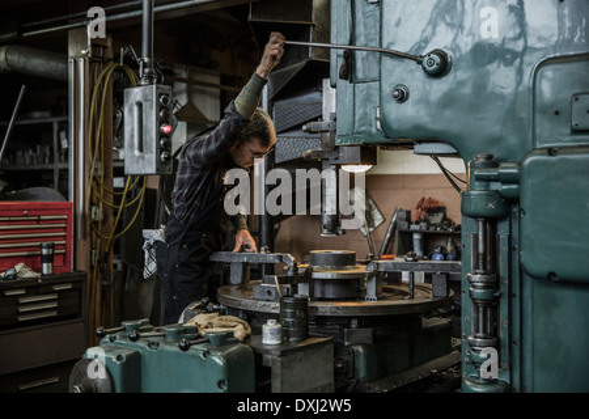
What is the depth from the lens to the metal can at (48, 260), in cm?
327.1
